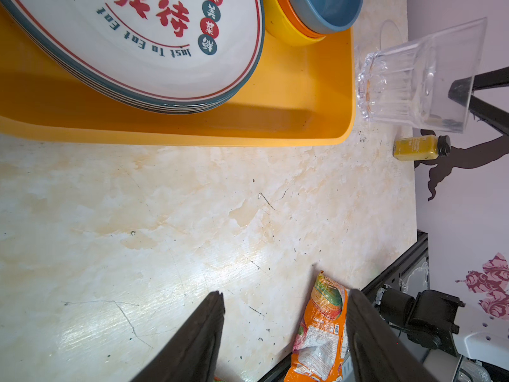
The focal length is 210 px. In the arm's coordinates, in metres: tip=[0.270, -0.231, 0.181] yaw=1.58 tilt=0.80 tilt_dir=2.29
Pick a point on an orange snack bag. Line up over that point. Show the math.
Orange snack bag: at (320, 346)
Going straight down, the gripper lands at: (180, 236)
Offset right in the image ≈ 0.198 m
Offset up in the image ≈ -0.183 m
Image right, in the arm's axes = (cos(yaw), sin(yaw)) = (cos(1.58), sin(1.58)) = (-0.009, 1.000)
Image up, in the arm's axes = (-sin(yaw), cos(yaw)) = (-1.000, -0.009)
Move = offset right × image right + offset up × image up = 0.198 × (-0.009, 1.000) + (-0.183) × (-1.000, -0.009) = (0.181, 0.200) m
New position = tip + move = (0.270, -0.231) + (0.181, 0.200) = (0.451, -0.031) m
Length of the move = √(0.181² + 0.200²) = 0.270 m
Lined up to begin with (within 0.02 m)? 0.270 ≥ 0.02, so no
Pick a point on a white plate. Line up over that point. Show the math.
White plate: at (155, 68)
Going straight down, the gripper lands at: (180, 236)
Offset right in the image ≈ -0.031 m
Offset up in the image ≈ 0.145 m
Image right, in the arm's axes = (cos(yaw), sin(yaw)) = (cos(1.58), sin(1.58)) = (-0.009, 1.000)
Image up, in the arm's axes = (-sin(yaw), cos(yaw)) = (-1.000, -0.009)
Move = offset right × image right + offset up × image up = -0.031 × (-0.009, 1.000) + 0.145 × (-1.000, -0.009) = (-0.145, -0.032) m
New position = tip + move = (0.270, -0.231) + (-0.145, -0.032) = (0.125, -0.263) m
Length of the move = √((-0.145)² + (-0.032)²) = 0.148 m
Lined up to begin with (within 0.02 m)? 0.148 ≥ 0.02, so no
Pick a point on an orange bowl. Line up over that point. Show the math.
Orange bowl: at (301, 25)
Going straight down, the gripper lands at: (180, 236)
Offset right in the image ≈ 0.103 m
Offset up in the image ≈ 0.215 m
Image right, in the arm's axes = (cos(yaw), sin(yaw)) = (cos(1.58), sin(1.58)) = (-0.009, 1.000)
Image up, in the arm's axes = (-sin(yaw), cos(yaw)) = (-1.000, -0.009)
Move = offset right × image right + offset up × image up = 0.103 × (-0.009, 1.000) + 0.215 × (-1.000, -0.009) = (-0.216, 0.101) m
New position = tip + move = (0.270, -0.231) + (-0.216, 0.101) = (0.054, -0.130) m
Length of the move = √((-0.216)² + 0.101²) = 0.238 m
Lined up to begin with (within 0.02 m)? 0.238 ≥ 0.02, so no
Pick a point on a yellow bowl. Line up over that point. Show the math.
Yellow bowl: at (278, 24)
Going straight down, the gripper lands at: (180, 236)
Offset right in the image ≈ 0.088 m
Offset up in the image ≈ 0.222 m
Image right, in the arm's axes = (cos(yaw), sin(yaw)) = (cos(1.58), sin(1.58)) = (-0.009, 1.000)
Image up, in the arm's axes = (-sin(yaw), cos(yaw)) = (-1.000, -0.009)
Move = offset right × image right + offset up × image up = 0.088 × (-0.009, 1.000) + 0.222 × (-1.000, -0.009) = (-0.223, 0.086) m
New position = tip + move = (0.270, -0.231) + (-0.223, 0.086) = (0.047, -0.145) m
Length of the move = √((-0.223)² + 0.086²) = 0.239 m
Lined up to begin with (within 0.02 m)? 0.239 ≥ 0.02, so no
